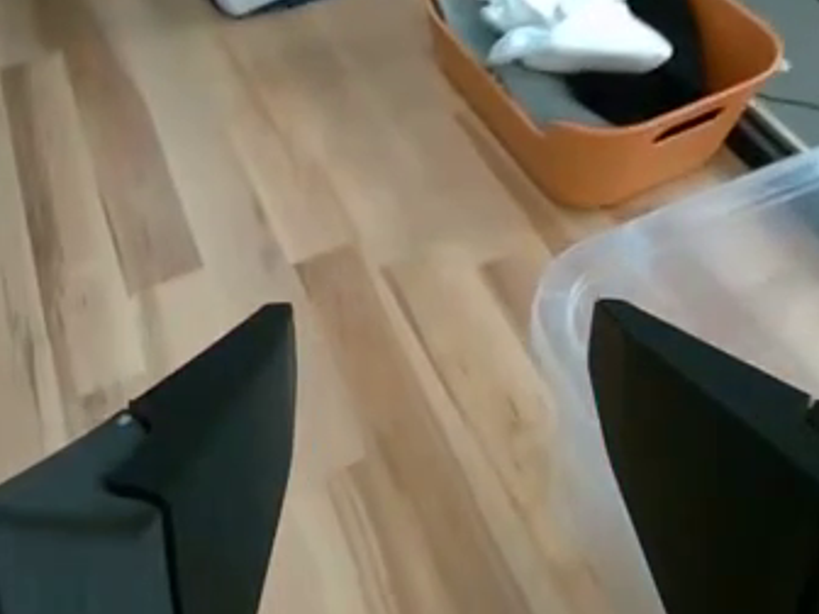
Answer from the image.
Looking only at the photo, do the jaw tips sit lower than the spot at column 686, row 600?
No
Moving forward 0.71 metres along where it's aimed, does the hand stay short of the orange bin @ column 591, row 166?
No
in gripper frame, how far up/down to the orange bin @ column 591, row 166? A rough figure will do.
Down 0.08 metres
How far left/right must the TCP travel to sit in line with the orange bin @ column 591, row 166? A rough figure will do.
Right 0.10 metres
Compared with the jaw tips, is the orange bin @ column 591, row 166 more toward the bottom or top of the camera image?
Top
